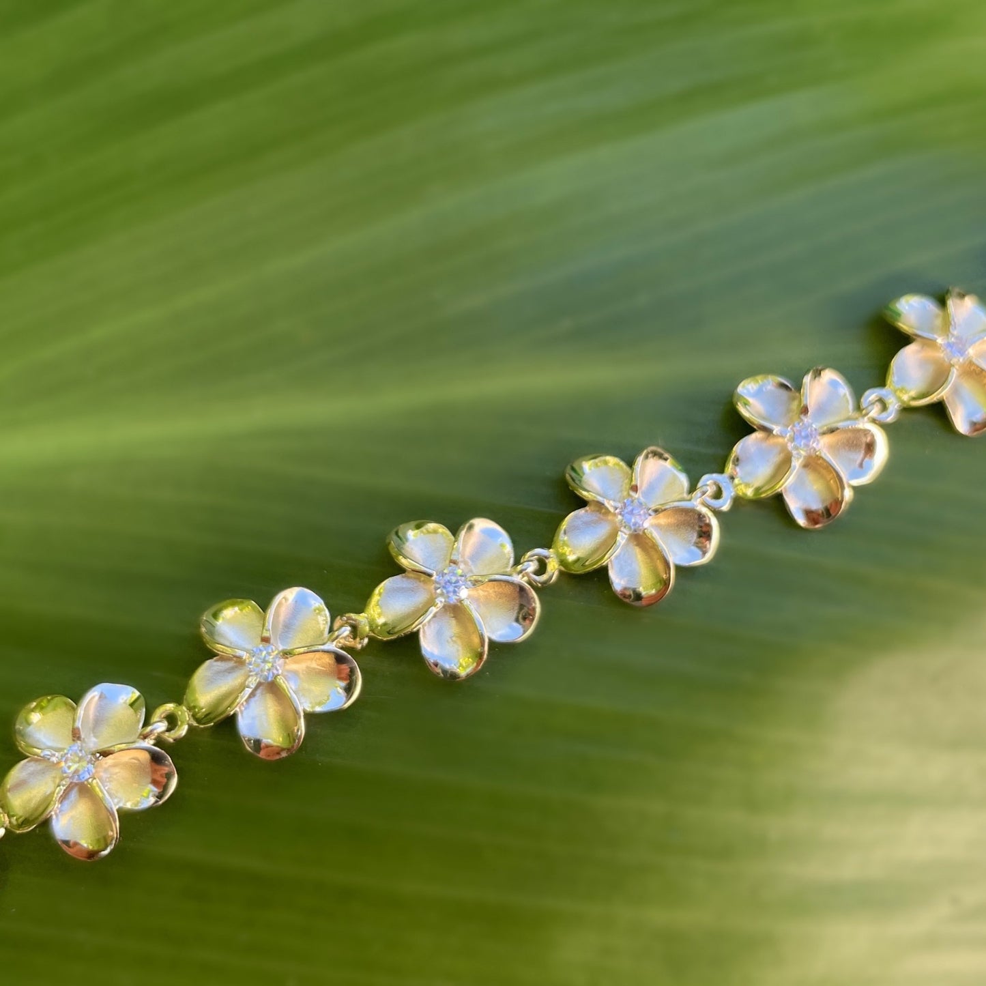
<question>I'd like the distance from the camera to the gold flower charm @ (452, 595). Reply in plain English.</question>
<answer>The estimated depth of the gold flower charm @ (452, 595) from the camera is 3.5 in.</answer>
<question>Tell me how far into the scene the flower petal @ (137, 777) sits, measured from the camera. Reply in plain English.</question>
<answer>Seen from the camera, the flower petal @ (137, 777) lies at a depth of 3.3 in.</answer>
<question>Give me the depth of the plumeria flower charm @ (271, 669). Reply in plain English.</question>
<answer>Seen from the camera, the plumeria flower charm @ (271, 669) lies at a depth of 3.4 in.</answer>
